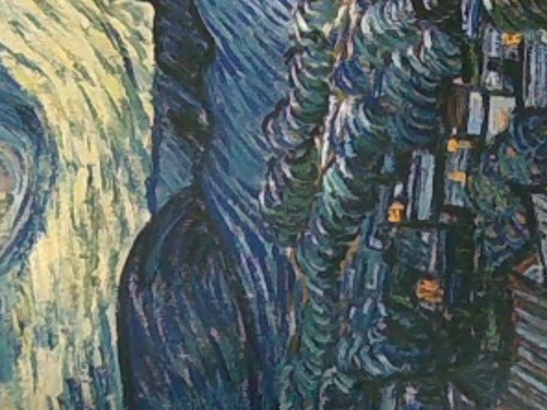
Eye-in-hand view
1. What's the distance from my viewpoint to the surface at [422, 401]?
10 cm
2. What's the distance from my viewpoint to the surface at [490, 117]?
12 cm
3. What's the distance from my viewpoint to the dark box at [248, 156]?
11 cm
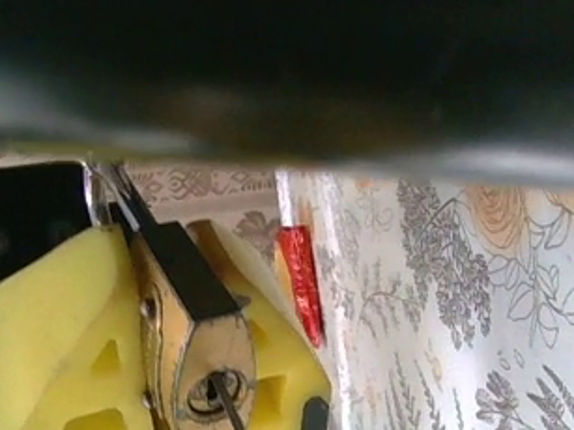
4. What's the distance from my viewpoint to the surface at [545, 257]?
16 cm
5. What's the distance from my viewpoint to the surface at [45, 401]?
11 cm
6. What's the distance from my viewpoint to the surface at [245, 225]?
76 cm
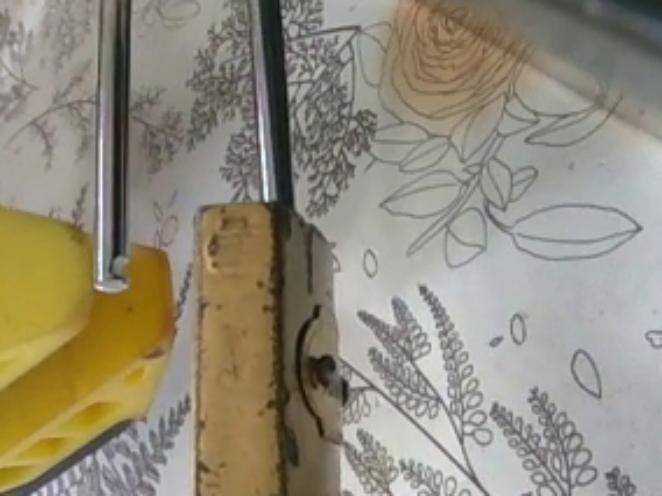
7. What's the distance from my viewpoint to the brass padlock at [266, 364]?
8 cm
8. What's the distance from my viewpoint to the surface at [306, 168]?
18 cm
9. What's the distance from my viewpoint to the surface at [94, 401]?
15 cm
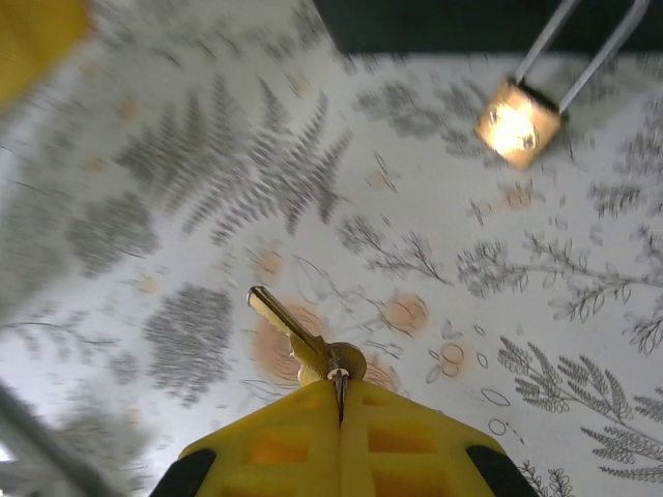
10. What's the distance from my viewpoint to the surface at [322, 280]?
20 cm
11. What's the distance from my viewpoint to the surface at [535, 331]?
16 cm
12. What's the distance from my viewpoint to the surface at [325, 395]?
8 cm
